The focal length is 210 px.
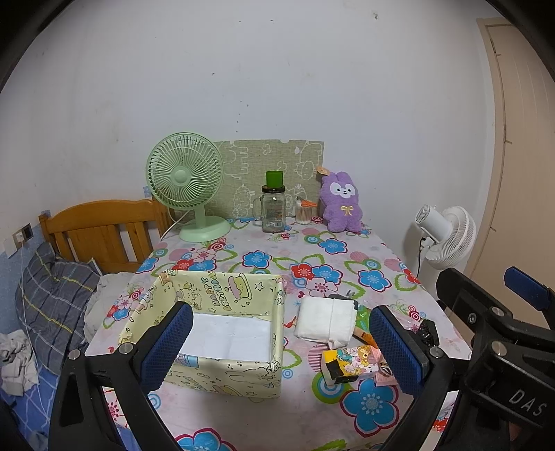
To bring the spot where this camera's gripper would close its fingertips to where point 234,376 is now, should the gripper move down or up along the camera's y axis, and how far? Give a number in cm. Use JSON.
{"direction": "down", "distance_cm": 10.7}

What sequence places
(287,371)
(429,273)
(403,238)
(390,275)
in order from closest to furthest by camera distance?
(287,371), (390,275), (403,238), (429,273)

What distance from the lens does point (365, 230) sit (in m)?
0.698

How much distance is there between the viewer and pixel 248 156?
69.1 centimetres

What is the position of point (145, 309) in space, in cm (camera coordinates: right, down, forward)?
(-18.7, 9.4, 24.5)

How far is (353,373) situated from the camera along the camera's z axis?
23.3cm

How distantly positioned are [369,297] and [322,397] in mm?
237

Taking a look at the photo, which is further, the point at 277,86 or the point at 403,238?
the point at 403,238

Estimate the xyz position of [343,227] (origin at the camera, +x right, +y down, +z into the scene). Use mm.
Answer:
(207, -50, 671)

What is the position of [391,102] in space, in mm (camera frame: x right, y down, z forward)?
(431, -540, 611)

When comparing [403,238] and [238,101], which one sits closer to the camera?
[238,101]

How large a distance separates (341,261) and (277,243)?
0.189 metres

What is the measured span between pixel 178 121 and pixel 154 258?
1.563 ft

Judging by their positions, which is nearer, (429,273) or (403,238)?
(403,238)

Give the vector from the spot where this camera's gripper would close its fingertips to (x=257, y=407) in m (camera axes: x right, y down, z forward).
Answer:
(-0.028, 0.177, 0.083)

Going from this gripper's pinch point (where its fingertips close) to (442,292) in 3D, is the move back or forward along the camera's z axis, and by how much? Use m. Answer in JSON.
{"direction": "back", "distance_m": 0.040}

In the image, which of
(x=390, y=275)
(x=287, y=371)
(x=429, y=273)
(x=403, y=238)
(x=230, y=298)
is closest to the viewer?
(x=287, y=371)

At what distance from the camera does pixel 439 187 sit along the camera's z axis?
2.574 feet

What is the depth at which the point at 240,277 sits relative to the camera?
316 millimetres

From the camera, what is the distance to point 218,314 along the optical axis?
34.5cm

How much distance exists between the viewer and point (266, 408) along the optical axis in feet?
0.699

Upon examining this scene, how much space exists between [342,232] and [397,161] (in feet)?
1.326

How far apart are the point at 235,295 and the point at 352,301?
0.184 meters

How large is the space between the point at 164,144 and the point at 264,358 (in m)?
0.521

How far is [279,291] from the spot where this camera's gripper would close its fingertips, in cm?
15.5

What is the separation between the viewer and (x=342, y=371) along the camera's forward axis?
0.782ft

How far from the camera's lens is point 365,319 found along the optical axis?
34.7cm
